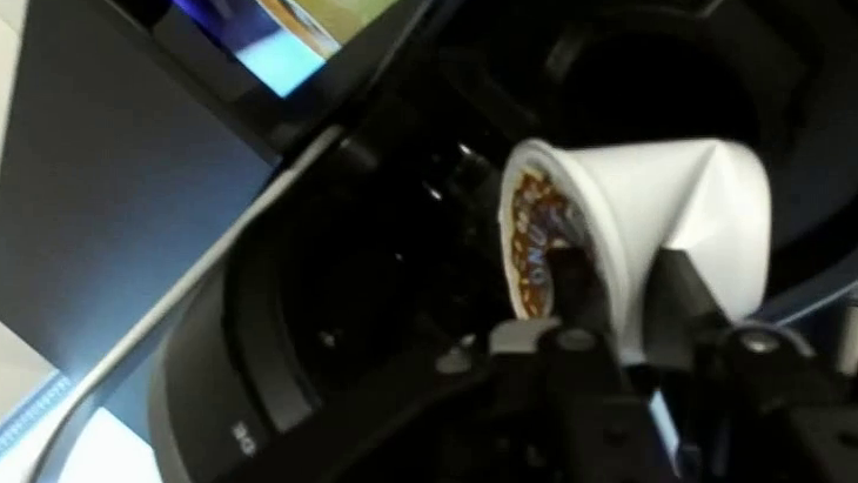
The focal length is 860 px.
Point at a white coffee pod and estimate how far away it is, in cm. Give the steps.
Pixel: (627, 202)
Edge pixels: (635, 145), (635, 363)
Size in the image = 363 - 145 = 218 px
Actual size ≈ 4.2 cm
Distance from the camera = focal length * actual size / size in the image = 860 * 4.2 / 218 = 16.6 cm
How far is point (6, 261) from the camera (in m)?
0.339
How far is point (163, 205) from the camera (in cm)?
26.1
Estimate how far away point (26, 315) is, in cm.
36.5
